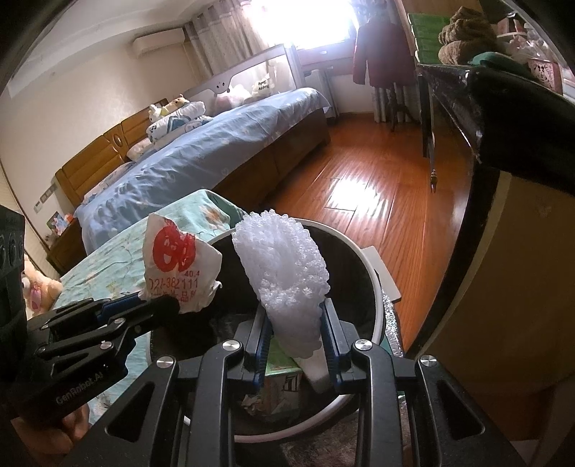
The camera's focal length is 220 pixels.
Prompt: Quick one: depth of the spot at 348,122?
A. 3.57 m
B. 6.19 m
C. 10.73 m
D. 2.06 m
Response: D

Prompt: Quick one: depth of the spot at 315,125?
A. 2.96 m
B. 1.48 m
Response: B

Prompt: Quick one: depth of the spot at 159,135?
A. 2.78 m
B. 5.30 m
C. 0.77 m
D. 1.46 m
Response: D

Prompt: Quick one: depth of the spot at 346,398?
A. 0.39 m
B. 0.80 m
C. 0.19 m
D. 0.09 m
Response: D

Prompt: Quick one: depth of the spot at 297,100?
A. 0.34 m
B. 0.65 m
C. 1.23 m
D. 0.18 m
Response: C

